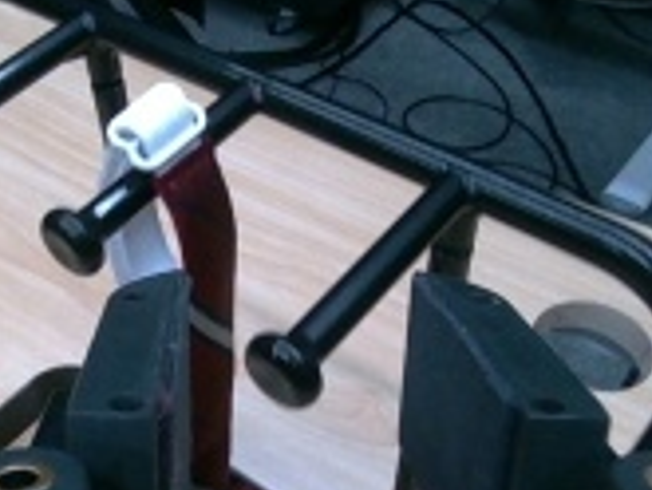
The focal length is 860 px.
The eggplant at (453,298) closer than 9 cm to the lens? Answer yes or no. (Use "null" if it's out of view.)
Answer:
null
Checking: how far is the white clip from my camera right now? (Use "null" if it's out of view.)
Answer:
about 14.3 cm
Pick the nearer of the point at (57,179) and the point at (460,243).
Answer:
the point at (460,243)
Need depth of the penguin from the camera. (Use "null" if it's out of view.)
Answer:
null
Depth check: which is nearer the camera, the point at (472,132) or the point at (140,243)?
Answer:
the point at (140,243)
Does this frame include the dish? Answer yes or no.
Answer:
no
Can you tell how far the peg knob at (282,369) is from the camera? (Use "null" if it's out of view.)
Answer:
about 12.0 cm
